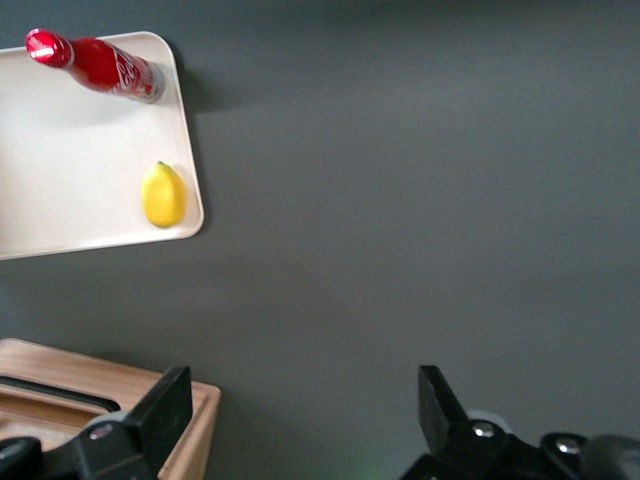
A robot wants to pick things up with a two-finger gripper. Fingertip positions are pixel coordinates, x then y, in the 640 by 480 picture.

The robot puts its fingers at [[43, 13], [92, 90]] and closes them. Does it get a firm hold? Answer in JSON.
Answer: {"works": true}

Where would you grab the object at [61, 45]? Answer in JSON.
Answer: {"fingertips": [[67, 87], [81, 32]]}

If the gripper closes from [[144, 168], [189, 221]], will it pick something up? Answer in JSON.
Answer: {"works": true}

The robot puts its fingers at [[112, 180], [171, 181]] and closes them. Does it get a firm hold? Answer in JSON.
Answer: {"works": false, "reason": "finger_hits_object"}

